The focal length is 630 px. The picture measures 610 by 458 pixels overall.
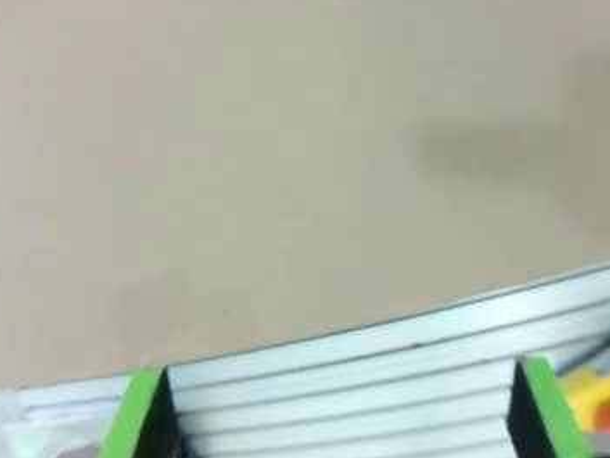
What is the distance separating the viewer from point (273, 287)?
1.374ft

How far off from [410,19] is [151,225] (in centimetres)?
22.5

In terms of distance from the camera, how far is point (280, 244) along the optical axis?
0.405 meters

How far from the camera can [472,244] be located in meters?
0.366

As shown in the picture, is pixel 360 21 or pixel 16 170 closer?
pixel 360 21

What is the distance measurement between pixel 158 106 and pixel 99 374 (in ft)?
0.790

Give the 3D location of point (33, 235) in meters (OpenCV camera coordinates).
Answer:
(-0.218, 0.007, 0.473)

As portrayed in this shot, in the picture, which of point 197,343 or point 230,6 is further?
point 197,343

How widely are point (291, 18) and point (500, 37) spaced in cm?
12.1

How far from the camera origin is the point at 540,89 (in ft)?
1.058

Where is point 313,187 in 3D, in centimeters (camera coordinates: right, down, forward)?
(0.5, -2.5, 38.5)

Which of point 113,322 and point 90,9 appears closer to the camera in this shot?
point 90,9

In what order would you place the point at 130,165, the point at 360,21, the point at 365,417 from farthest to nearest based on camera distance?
the point at 365,417 > the point at 130,165 > the point at 360,21

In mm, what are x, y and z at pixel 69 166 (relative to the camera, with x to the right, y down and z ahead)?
(-173, -44, 438)

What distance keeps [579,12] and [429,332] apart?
32.0 centimetres

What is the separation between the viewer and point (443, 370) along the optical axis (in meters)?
0.552

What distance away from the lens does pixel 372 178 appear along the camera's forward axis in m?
0.371

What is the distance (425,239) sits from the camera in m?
0.373

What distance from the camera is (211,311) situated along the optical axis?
0.441 m

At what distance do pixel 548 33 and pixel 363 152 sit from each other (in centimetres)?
12.7

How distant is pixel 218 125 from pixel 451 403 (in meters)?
0.344

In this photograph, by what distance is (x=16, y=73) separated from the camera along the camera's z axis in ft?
1.401

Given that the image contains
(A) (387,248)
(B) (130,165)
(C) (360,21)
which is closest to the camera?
(C) (360,21)
